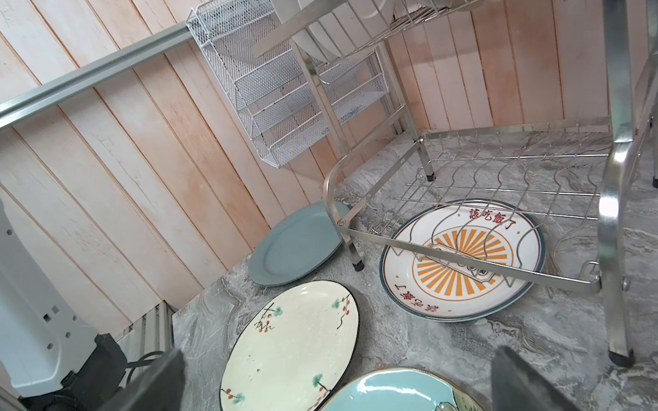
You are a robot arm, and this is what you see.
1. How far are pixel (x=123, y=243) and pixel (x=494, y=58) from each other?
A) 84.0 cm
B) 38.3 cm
A) 84.0 cm
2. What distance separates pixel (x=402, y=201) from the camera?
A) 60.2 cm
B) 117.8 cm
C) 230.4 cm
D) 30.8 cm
A) 60.2 cm
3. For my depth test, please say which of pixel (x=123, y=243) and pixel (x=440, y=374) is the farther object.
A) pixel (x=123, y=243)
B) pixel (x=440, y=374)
A) pixel (x=123, y=243)
